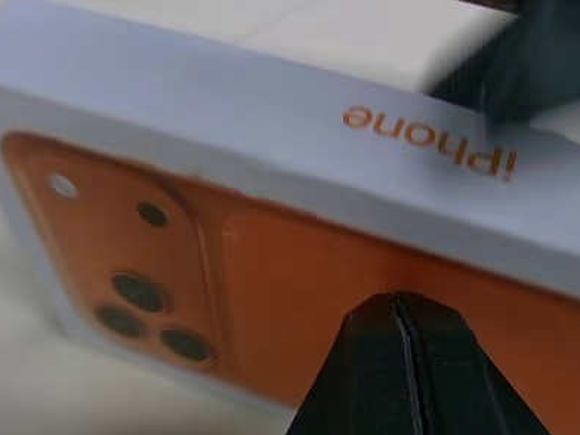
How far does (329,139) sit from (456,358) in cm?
4.4

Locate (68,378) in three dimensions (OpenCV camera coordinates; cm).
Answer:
(-6.1, 4.5, 16.5)

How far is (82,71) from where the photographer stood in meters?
0.11

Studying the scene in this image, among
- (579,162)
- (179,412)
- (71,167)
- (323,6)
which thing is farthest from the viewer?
(323,6)

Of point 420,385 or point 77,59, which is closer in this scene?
point 420,385

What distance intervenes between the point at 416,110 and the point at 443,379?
0.05m

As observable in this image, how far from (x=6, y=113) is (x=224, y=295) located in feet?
0.18

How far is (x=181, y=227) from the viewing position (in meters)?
0.12

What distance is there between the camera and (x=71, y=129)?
11.2 centimetres

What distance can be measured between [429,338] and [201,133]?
0.169 feet

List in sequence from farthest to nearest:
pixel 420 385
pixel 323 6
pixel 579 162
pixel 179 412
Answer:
1. pixel 323 6
2. pixel 179 412
3. pixel 579 162
4. pixel 420 385

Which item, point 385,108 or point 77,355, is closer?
point 385,108

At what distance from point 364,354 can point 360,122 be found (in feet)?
0.15

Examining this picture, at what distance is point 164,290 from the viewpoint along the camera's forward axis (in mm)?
136

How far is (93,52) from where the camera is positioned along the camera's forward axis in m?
0.12

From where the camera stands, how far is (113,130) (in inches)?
4.22

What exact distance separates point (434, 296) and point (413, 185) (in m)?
0.02

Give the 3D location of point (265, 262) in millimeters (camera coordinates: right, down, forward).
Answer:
(-5, 9, 114)

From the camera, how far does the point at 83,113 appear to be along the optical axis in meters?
0.11

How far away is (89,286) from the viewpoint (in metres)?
0.15

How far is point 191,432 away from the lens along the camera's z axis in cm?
15.3

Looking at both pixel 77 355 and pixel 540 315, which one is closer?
pixel 540 315

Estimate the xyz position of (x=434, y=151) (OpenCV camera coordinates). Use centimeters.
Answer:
(2.4, -1.1, 9.6)
